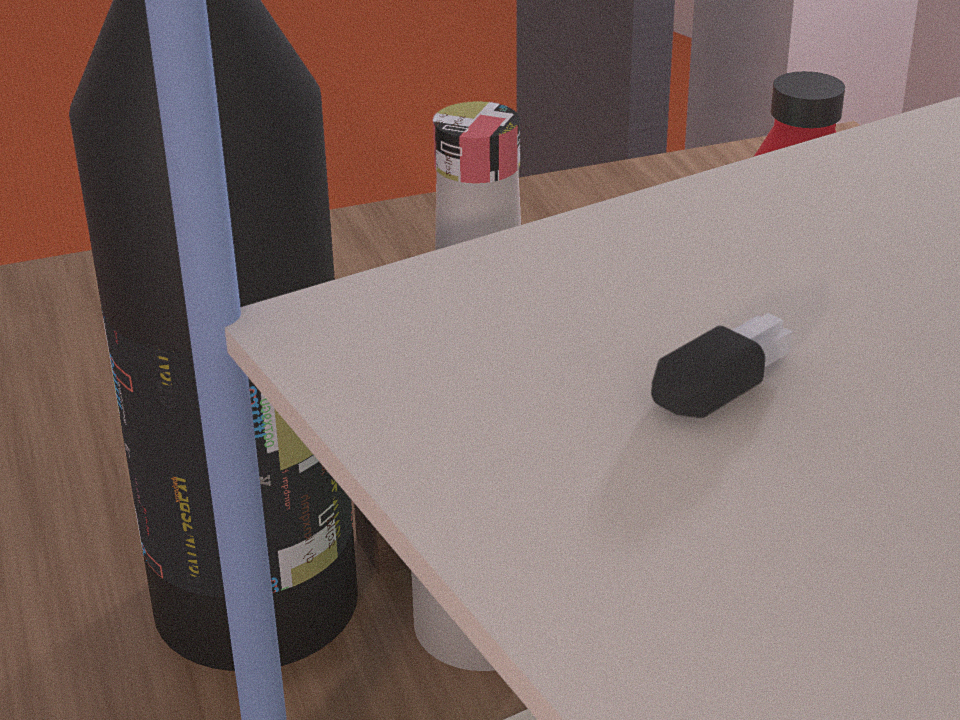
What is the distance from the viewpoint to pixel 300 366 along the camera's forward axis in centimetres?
42.9

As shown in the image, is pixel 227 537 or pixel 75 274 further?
pixel 75 274

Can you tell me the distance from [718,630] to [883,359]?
121mm

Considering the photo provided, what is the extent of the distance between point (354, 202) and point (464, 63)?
2.261ft

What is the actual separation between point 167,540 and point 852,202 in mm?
293

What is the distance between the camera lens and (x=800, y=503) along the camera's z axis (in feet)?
1.235

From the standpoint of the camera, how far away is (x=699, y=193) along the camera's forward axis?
512 mm

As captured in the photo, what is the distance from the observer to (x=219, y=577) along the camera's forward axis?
0.618m

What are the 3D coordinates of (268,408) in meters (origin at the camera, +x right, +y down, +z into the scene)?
(-0.078, 0.018, 0.580)

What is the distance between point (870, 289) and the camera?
46.0 cm

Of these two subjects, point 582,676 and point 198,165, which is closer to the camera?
point 582,676

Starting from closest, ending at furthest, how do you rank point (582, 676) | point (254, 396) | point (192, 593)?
point (582, 676), point (254, 396), point (192, 593)

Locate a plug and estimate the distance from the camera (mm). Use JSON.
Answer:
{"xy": [718, 366], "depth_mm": 403}

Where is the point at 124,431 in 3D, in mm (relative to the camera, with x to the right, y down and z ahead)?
(-137, 28, 609)

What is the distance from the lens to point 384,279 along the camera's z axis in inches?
18.44

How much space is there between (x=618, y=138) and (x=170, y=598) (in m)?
1.388

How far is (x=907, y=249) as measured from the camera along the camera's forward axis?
479 millimetres

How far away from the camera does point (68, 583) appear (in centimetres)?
69.3
